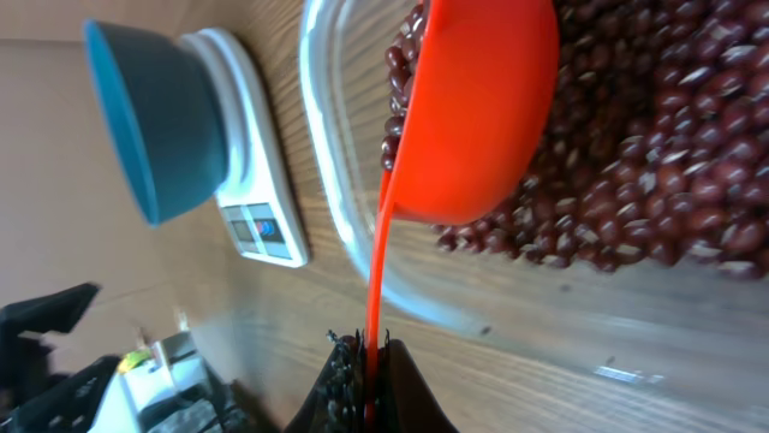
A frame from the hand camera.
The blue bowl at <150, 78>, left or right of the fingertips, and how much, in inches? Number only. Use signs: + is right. -6.3
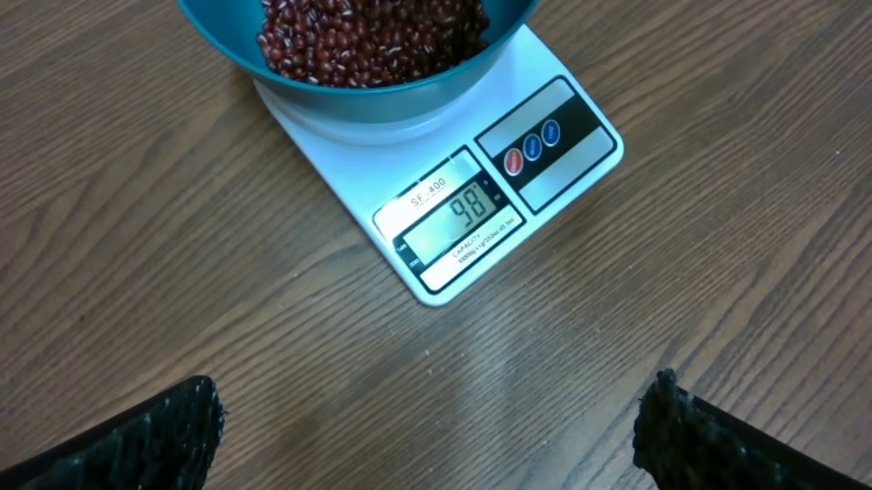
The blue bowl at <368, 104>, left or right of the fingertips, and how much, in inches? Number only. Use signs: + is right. -1.1
